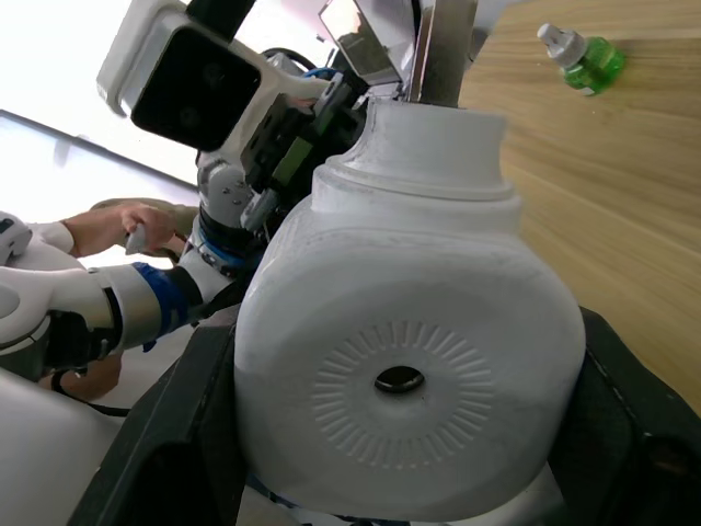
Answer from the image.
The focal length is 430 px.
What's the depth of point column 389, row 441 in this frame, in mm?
74
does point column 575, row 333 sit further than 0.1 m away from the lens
No
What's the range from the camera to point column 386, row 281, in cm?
6
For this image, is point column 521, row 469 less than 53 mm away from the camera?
No
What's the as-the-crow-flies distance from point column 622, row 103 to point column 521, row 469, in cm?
39
